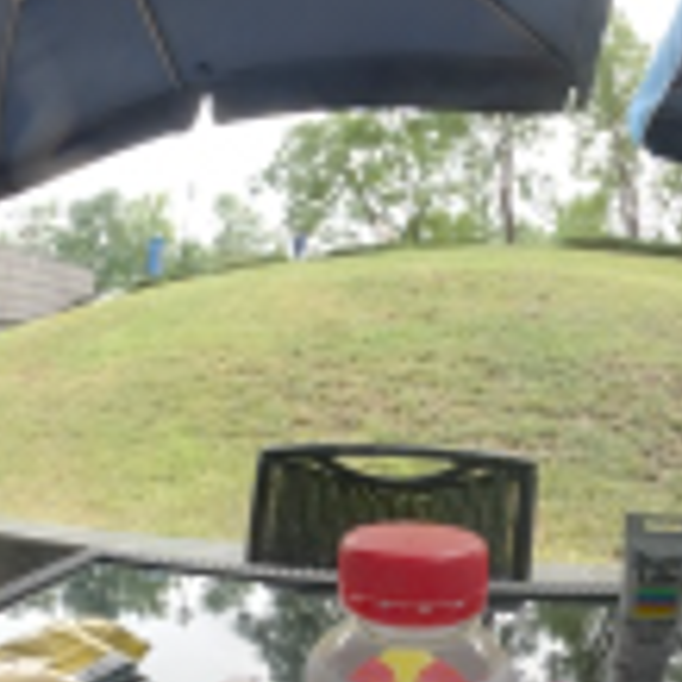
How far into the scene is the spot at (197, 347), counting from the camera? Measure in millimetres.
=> 4279 mm.
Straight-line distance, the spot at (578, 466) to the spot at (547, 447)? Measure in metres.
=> 0.219 m.
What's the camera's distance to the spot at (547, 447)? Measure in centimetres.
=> 291.3 cm.
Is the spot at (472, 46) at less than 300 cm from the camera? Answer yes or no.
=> Yes.
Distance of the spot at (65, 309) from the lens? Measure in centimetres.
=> 537.2 cm.
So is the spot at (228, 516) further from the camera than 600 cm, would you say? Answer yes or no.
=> No.
